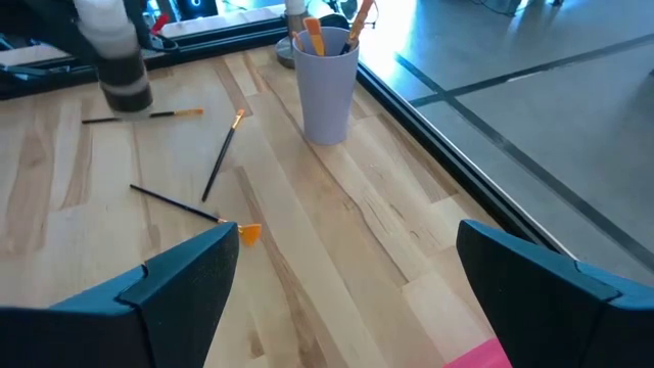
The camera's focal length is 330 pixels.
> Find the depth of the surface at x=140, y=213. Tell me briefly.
The distance from the camera to the surface at x=140, y=213 is 37.1 cm.
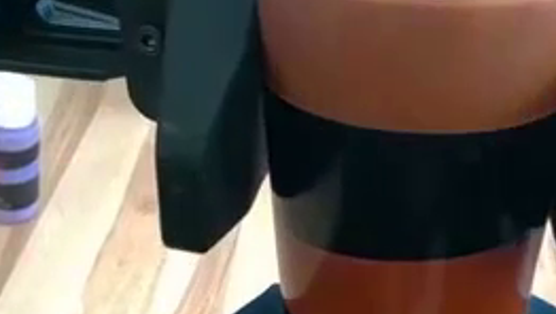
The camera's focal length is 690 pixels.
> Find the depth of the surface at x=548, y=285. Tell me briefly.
The distance from the camera to the surface at x=548, y=285 is 53.6 cm.
